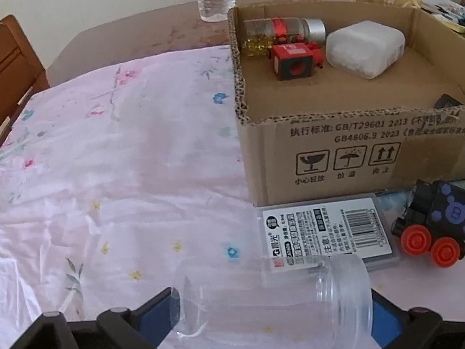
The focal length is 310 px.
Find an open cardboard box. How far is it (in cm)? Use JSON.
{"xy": [357, 147], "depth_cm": 17.7}
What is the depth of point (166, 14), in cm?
49.2
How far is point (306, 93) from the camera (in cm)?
27.0
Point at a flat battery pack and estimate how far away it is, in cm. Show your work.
Position in the image: (328, 230)
Opposite edges: (261, 245), (389, 229)
Span in pixels = √((389 − 261)² + (245 − 229)²) = 129 px
Physical span ≈ 8.4 cm
Distance from the camera = focal length × physical span / span in pixels = 310 × 8.4 / 129 = 20.2 cm
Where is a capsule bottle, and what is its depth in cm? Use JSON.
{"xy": [282, 30], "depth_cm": 29.1}
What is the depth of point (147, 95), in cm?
30.3
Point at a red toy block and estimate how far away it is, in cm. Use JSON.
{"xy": [295, 59], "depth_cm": 27.2}
